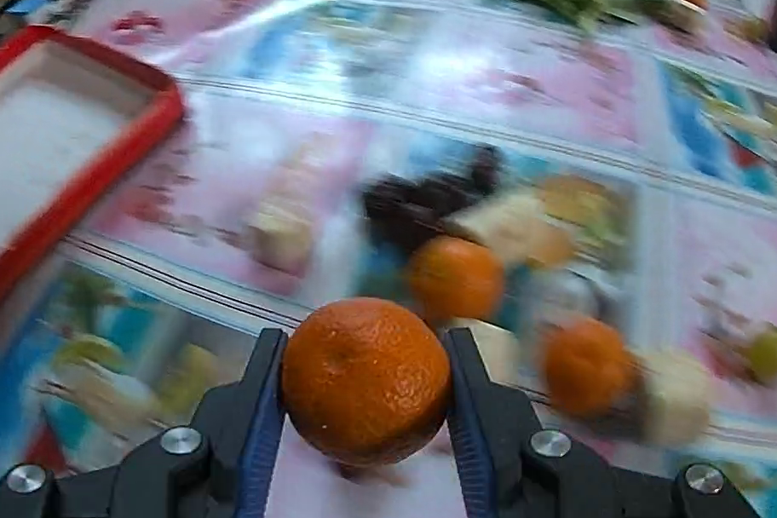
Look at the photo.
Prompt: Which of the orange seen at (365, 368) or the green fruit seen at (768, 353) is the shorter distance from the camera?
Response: the orange

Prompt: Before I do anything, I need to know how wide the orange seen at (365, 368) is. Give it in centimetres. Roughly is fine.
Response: 3 centimetres

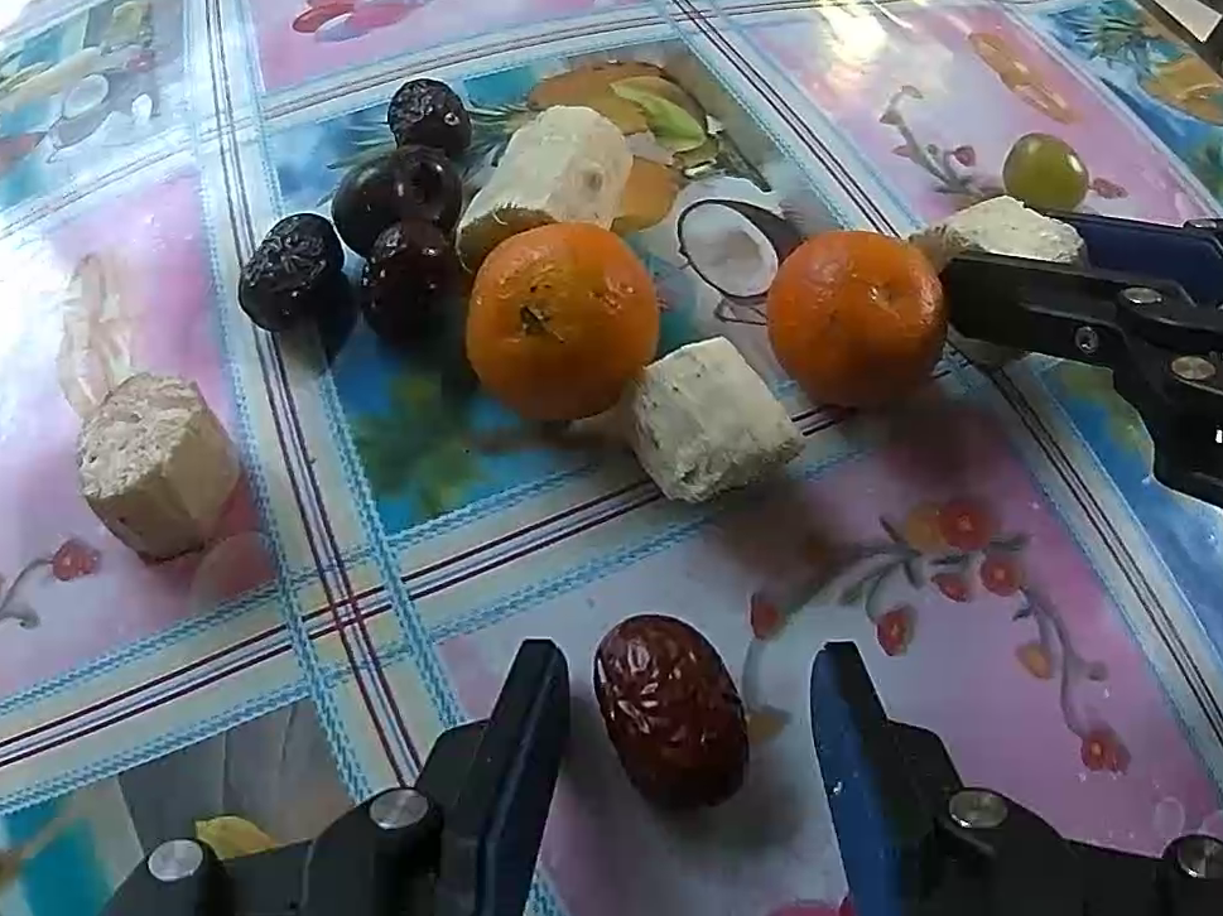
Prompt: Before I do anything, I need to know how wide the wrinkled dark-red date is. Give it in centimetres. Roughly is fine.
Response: 2 centimetres

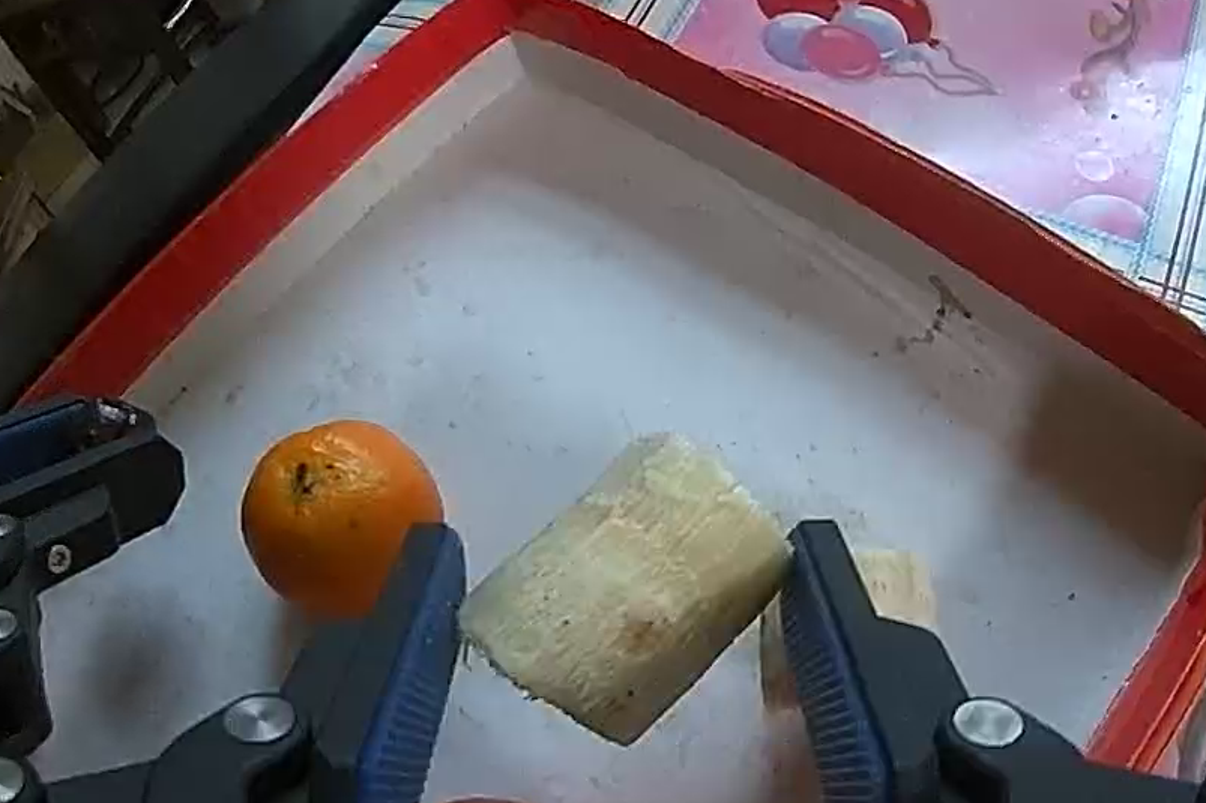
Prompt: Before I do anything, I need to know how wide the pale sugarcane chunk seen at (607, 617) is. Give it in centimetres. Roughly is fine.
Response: 4 centimetres

